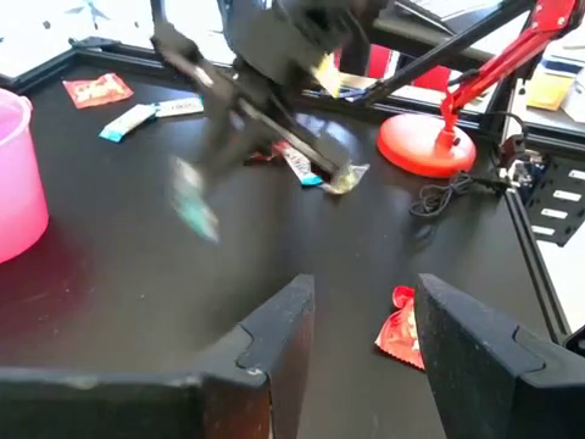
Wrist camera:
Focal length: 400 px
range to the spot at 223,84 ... 29.5 cm
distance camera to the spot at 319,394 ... 30.4 cm
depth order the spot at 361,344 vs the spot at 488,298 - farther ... the spot at 488,298
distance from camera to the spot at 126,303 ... 35.1 cm
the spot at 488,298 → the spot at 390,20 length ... 73.5 cm
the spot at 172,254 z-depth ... 39.8 cm
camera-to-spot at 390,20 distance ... 89.4 cm
